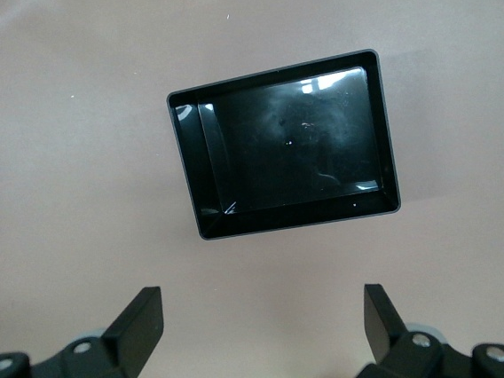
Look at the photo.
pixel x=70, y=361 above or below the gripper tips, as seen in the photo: below
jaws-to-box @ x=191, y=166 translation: 13.9 cm to the left, 1.4 cm up and 39.9 cm forward
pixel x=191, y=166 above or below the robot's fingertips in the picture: above
